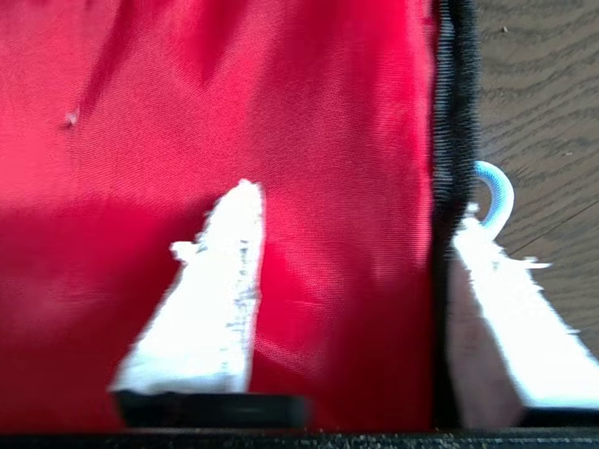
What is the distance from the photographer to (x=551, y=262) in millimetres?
242

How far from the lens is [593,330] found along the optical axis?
0.935ft

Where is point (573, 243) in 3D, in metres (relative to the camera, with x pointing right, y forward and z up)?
(0.158, 0.228, -0.011)

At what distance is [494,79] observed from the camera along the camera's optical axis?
17.1 cm

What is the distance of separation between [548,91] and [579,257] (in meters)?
0.118

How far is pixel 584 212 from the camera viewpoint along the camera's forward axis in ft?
0.695

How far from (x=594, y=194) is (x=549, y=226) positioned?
2.8 centimetres

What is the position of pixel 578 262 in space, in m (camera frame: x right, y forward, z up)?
(0.168, 0.238, -0.023)

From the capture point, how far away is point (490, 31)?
15.8 cm

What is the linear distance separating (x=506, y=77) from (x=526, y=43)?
15 mm

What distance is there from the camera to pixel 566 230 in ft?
0.730

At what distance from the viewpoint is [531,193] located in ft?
0.685

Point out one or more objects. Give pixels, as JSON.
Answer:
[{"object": "red-lined lid", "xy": [168, 125]}]

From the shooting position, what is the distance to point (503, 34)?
158 mm

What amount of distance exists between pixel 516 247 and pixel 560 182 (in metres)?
0.051
